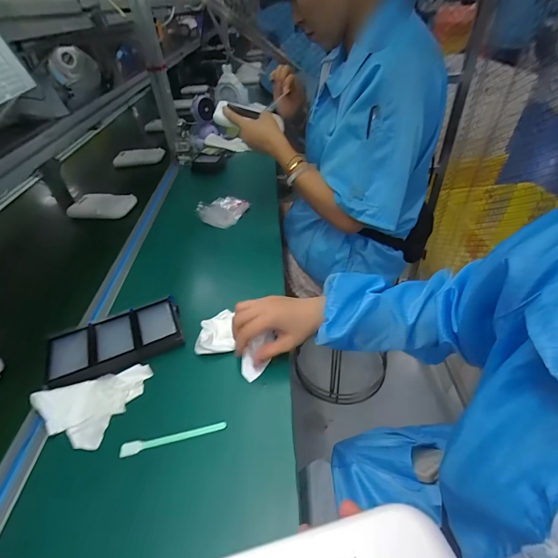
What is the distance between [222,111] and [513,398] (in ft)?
2.28

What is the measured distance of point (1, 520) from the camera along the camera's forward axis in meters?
0.33

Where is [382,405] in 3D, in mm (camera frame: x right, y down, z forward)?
(379, 464, 1180)

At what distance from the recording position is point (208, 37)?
6.312 ft

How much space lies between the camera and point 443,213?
3.972ft

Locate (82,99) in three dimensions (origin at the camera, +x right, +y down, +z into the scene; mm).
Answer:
(-968, -884, 1590)

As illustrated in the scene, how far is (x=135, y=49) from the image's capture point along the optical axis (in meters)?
0.83

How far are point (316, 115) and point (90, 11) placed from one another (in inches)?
17.06

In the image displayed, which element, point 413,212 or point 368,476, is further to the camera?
point 413,212

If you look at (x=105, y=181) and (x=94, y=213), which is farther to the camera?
(x=105, y=181)

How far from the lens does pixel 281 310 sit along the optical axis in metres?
0.42

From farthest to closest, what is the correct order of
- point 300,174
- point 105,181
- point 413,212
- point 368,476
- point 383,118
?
1. point 105,181
2. point 413,212
3. point 300,174
4. point 383,118
5. point 368,476

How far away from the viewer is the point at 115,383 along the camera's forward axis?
438mm

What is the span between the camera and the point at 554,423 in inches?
7.75

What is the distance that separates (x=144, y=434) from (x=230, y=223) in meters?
0.46

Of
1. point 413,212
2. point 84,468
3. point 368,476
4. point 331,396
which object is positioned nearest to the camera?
point 84,468

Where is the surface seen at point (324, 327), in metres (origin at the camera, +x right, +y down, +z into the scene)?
(0.059, 0.063, 0.414)

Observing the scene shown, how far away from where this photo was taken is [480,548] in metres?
0.26

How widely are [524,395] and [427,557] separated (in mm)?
124

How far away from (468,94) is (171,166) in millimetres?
1035

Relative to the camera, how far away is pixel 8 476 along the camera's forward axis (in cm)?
36.5

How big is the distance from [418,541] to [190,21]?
273.9 cm

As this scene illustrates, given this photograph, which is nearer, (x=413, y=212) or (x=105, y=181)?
(x=413, y=212)
